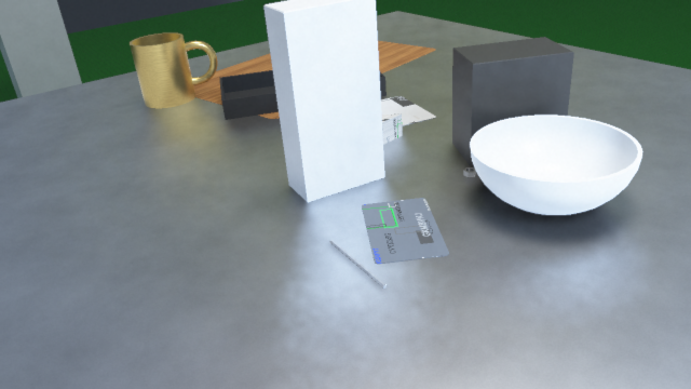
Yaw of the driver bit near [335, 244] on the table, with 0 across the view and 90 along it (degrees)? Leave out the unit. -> 58
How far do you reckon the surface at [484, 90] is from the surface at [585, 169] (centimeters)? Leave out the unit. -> 10.7
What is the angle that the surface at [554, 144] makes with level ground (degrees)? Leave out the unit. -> 59
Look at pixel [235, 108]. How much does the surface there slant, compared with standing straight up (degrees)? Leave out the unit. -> 0
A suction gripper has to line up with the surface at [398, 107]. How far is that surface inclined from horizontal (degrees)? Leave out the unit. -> 0
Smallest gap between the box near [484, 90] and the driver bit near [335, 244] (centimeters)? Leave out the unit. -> 16.5
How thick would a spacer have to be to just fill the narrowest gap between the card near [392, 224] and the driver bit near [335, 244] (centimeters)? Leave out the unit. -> 0.9
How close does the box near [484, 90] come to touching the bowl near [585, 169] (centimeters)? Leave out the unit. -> 0.7
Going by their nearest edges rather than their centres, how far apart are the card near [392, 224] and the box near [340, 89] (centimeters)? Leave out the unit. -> 3.2
